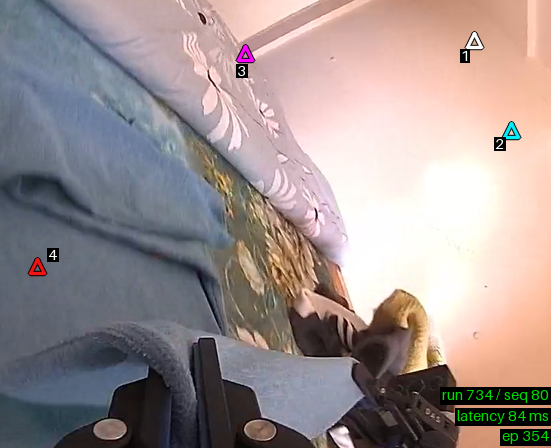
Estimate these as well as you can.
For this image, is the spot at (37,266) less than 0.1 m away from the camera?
No
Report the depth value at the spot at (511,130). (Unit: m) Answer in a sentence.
Its depth is about 2.40 m.
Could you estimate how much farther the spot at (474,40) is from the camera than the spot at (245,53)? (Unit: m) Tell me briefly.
1.14 m more distance.
